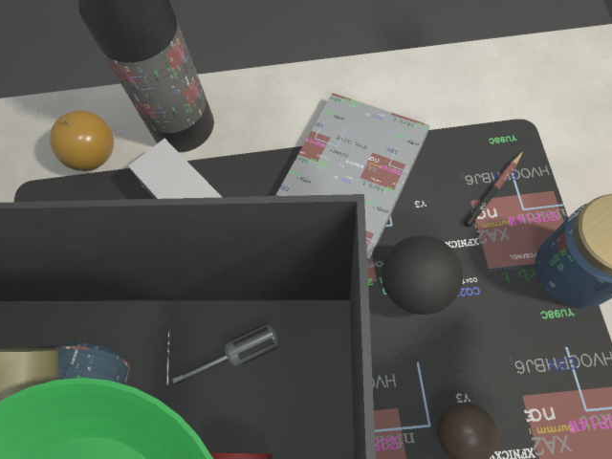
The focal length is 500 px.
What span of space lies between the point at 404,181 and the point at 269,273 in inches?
7.73

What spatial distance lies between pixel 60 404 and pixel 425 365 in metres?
0.315

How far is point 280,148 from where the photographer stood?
0.576m

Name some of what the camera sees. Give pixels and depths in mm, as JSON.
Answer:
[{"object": "pencil", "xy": [491, 192], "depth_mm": 529}, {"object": "book", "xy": [358, 159], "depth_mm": 544}, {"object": "ball", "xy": [422, 274], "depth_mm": 432}, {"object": "jar", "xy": [603, 250], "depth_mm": 404}]

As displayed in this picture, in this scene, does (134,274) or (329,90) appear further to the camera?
(329,90)

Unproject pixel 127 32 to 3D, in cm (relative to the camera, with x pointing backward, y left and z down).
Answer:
(-41.5, 15.0, -16.5)

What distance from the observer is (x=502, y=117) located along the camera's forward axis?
57.5 cm

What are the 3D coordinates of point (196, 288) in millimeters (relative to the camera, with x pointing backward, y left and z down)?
(-466, 103, 55)

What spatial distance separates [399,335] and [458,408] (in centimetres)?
8.8

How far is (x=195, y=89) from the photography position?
522 mm

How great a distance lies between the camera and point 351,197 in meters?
0.299

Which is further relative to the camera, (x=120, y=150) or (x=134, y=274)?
(x=120, y=150)

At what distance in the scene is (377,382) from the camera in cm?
46.7

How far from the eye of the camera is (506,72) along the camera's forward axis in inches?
23.60

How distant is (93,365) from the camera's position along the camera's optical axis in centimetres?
41.4

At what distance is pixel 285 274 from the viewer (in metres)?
0.426

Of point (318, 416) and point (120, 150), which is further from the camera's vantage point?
point (120, 150)

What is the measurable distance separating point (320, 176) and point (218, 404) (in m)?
0.252
